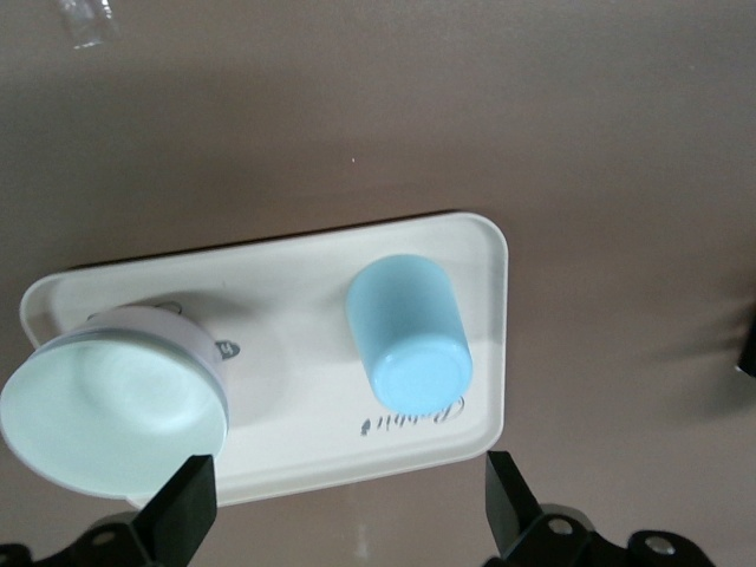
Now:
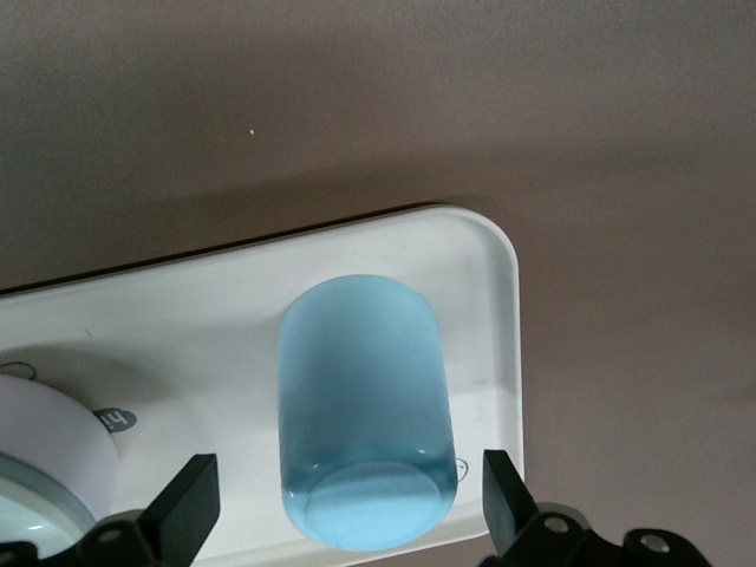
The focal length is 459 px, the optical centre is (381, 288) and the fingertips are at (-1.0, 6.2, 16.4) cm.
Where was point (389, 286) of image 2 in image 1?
[425, 262]
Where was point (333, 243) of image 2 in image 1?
[388, 233]
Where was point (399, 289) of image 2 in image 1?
[432, 265]
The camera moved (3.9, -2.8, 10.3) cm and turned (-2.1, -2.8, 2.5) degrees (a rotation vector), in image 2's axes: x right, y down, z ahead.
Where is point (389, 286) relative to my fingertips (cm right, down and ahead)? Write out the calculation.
Same point in image 1: (425, 262)
Lens distortion: small
Without the rotation = (425, 262) rotated by (2.1, 2.8, -2.5) degrees = (446, 242)
Shift in x = 446 - 389 = 57 px
Pixels from centre = 446 - 381 = 65 px
Depth = (focal length · move right - pixels from centre · move ahead) / shift = (459 · 3.9 - 65 · 10.3) / 57 = (1790.1 - 669.5) / 57 = 1120.6 / 57 = 19.7 cm
Right of the camera = (x - centre x) · depth / focal length = (389 - 381) · 19.7 / 459 = 0.3 cm
Down from the camera = (y - centre y) · depth / focal length = (286 - 288) · 19.7 / 459 = -0.1 cm
Offset = (right, down, depth) - fingertips = (0.3, -0.1, 19.7) - (-1.0, 6.2, 16.4) = (1.3, -6.3, 3.3) cm
Would the fingertips close on that exact spot? no
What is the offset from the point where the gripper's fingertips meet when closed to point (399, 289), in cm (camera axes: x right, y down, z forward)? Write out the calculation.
Same point in image 1: (432, 265)
Lens distortion: small
Without the rotation = (432, 265) rotated by (2.1, 2.8, -2.5) degrees = (454, 245)
Shift in x = 454 - 399 = 55 px
Pixels from centre = 454 - 381 = 73 px
Depth = (focal length · move right - pixels from centre · move ahead) / shift = (459 · 3.9 - 73 · 10.3) / 55 = (1790.1 - 751.9) / 55 = 1038.2 / 55 = 18.9 cm
Right of the camera = (x - centre x) · depth / focal length = (399 - 381) · 18.9 / 459 = 0.7 cm
Down from the camera = (y - centre y) · depth / focal length = (289 - 288) · 18.9 / 459 = 0.0 cm
Offset = (right, down, depth) - fingertips = (0.7, 0.0, 18.9) - (-1.0, 6.2, 16.4) = (1.7, -6.2, 2.5) cm
Would the fingertips close on that exact spot? no
